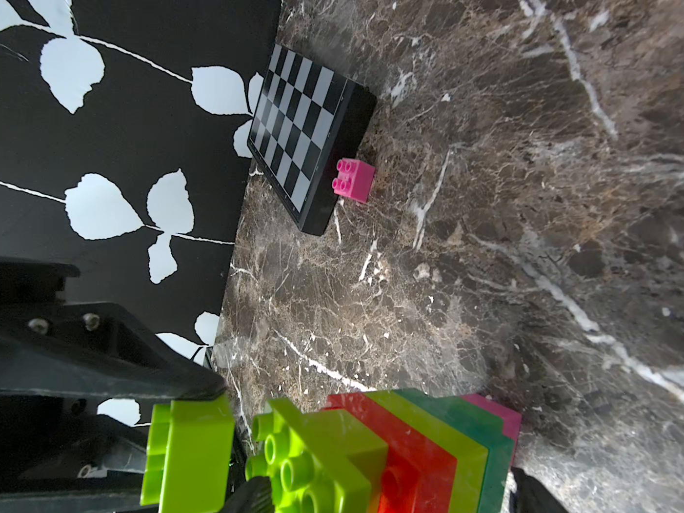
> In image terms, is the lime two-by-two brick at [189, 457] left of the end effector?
yes
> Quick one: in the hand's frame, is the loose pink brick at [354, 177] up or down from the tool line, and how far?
up by 4.8 cm
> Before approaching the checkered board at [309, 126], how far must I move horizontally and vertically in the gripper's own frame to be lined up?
left by 8.9 cm and up by 8.8 cm
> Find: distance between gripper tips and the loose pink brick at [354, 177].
25.6 cm
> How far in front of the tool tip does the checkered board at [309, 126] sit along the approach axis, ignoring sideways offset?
33.2 cm
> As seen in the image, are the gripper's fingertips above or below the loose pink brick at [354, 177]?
below
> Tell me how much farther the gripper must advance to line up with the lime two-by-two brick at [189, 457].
1.3 cm
